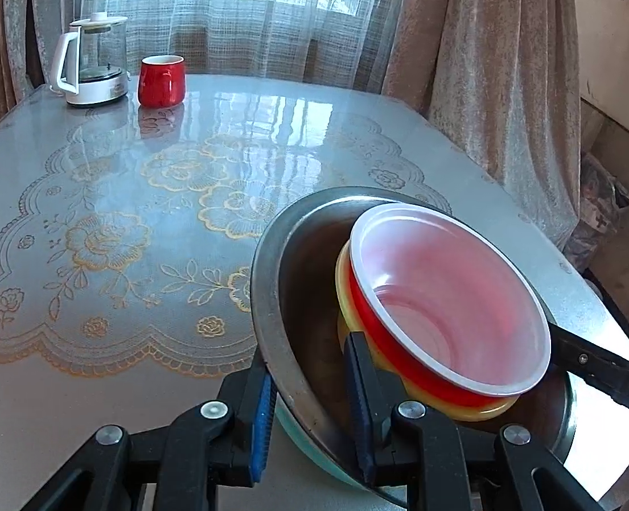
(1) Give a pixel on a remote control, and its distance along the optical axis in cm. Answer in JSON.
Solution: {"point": null, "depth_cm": null}
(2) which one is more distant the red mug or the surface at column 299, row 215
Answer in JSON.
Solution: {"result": "red mug"}
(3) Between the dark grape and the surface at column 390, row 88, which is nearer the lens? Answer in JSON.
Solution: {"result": null}
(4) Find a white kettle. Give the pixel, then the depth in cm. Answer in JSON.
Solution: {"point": [91, 62], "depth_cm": 48}
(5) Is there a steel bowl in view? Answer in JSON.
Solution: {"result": true}
